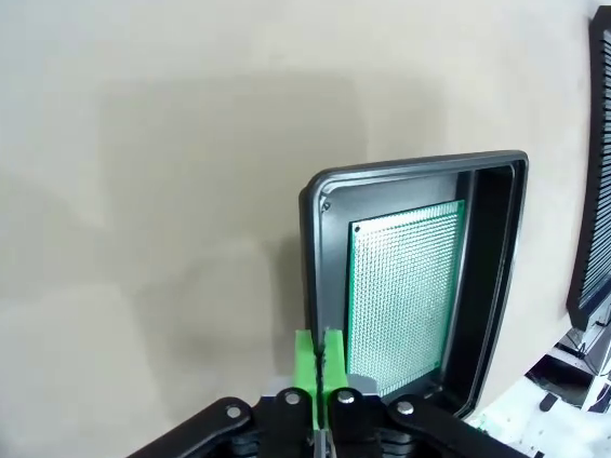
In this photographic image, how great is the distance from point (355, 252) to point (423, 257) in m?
0.04

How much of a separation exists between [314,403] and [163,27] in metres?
0.17

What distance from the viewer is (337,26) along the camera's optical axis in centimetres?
20.0

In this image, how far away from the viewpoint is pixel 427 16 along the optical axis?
23.1 centimetres

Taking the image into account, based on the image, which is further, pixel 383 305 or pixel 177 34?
pixel 383 305

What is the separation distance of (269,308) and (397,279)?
7.8 centimetres

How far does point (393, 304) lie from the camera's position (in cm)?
19.5

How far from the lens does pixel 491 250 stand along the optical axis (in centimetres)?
20.0

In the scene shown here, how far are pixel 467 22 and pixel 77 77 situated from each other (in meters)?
0.27

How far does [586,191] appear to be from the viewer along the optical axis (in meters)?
0.44

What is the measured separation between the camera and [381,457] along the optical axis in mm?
87

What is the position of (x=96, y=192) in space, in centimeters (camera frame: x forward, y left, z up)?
(16.1, 9.6, 1.7)

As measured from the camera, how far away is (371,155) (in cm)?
23.5

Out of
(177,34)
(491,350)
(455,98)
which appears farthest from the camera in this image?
(455,98)

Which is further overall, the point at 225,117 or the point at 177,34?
the point at 225,117

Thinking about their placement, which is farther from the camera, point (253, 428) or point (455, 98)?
point (455, 98)

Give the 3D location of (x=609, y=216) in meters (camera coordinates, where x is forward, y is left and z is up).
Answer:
(0.474, -0.470, 0.021)

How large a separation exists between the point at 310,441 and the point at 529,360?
51.3cm

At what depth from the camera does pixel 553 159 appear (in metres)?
0.37

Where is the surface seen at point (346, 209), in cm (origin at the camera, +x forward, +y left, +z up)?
(16.3, -1.7, 0.8)

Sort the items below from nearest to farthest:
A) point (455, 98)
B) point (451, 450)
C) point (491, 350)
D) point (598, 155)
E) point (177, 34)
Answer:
point (451, 450) → point (177, 34) → point (491, 350) → point (455, 98) → point (598, 155)

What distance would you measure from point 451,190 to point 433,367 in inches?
4.67

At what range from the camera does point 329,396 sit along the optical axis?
0.12 meters
